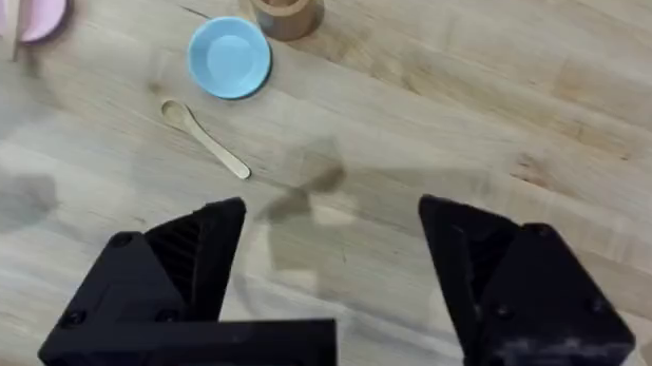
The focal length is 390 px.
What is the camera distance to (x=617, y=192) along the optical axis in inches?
15.63

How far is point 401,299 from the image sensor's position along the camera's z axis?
39.0 centimetres

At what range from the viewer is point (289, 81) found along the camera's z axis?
0.39m

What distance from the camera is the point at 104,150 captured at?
1.246 feet

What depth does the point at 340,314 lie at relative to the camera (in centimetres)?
38.8

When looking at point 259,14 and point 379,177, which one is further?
point 379,177

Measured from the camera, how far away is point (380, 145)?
0.39m

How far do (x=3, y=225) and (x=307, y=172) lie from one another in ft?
0.98

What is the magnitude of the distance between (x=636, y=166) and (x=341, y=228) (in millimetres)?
314

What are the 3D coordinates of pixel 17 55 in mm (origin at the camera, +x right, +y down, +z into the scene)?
(-301, -125, 377)

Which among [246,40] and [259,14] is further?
[246,40]

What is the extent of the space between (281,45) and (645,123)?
38.4cm

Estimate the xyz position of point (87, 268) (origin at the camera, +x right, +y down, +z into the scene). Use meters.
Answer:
(-0.234, 0.084, 0.379)

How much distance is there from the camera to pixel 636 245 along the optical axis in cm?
39.8

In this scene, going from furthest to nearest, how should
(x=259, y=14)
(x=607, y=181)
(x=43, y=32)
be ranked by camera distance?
1. (x=607, y=181)
2. (x=43, y=32)
3. (x=259, y=14)

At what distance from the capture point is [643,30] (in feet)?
1.31

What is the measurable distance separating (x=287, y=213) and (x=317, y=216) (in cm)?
3.0

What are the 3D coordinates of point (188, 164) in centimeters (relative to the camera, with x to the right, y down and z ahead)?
(-13.6, -1.9, 38.2)

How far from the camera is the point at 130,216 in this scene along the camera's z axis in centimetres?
38.1

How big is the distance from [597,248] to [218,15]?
45.3 centimetres

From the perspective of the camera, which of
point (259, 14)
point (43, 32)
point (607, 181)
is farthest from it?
point (607, 181)

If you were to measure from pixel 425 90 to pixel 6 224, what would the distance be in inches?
17.04
